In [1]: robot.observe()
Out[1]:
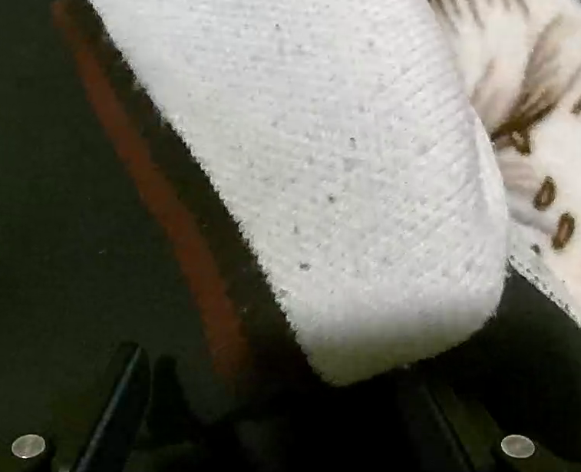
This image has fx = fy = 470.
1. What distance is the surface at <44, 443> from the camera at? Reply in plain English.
Maybe 71 mm.
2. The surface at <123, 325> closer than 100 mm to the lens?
no
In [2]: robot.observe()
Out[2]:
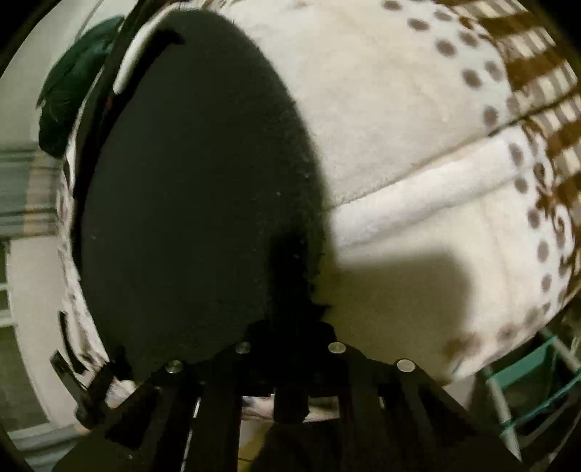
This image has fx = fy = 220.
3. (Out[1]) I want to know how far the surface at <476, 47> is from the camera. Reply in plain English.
Roughly 162 mm from the viewpoint.
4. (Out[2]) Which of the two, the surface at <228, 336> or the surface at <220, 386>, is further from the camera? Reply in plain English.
The surface at <228, 336> is farther.
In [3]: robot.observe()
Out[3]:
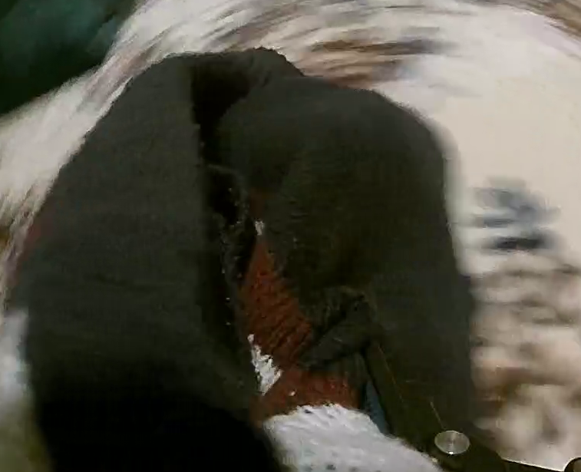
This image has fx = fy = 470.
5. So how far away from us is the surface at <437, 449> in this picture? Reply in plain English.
That's 67 mm.
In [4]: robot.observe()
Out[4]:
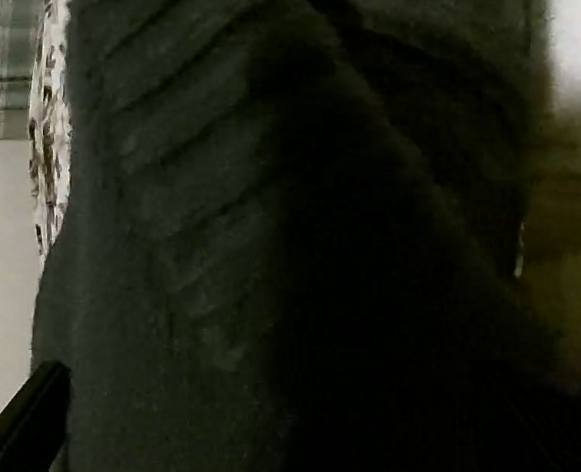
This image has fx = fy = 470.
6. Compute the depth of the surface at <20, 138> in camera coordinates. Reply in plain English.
I'd estimate 1212 mm.
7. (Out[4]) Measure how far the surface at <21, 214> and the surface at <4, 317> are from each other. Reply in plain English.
Around 321 mm, point to point.
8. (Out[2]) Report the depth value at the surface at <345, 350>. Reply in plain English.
The depth is 76 mm.
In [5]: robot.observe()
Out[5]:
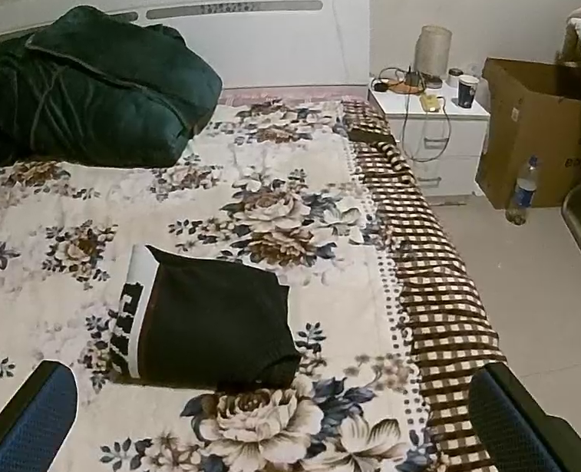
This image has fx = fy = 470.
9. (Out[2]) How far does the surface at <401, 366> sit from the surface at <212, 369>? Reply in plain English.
Best guess: 67 mm.
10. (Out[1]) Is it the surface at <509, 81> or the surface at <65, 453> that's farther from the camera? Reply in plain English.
The more distant is the surface at <509, 81>.
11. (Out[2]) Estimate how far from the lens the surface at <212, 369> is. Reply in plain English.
Approximately 67 mm.
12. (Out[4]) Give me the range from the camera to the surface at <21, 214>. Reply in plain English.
Close to 1263 mm.
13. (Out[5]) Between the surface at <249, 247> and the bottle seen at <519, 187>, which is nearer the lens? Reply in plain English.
The surface at <249, 247>.
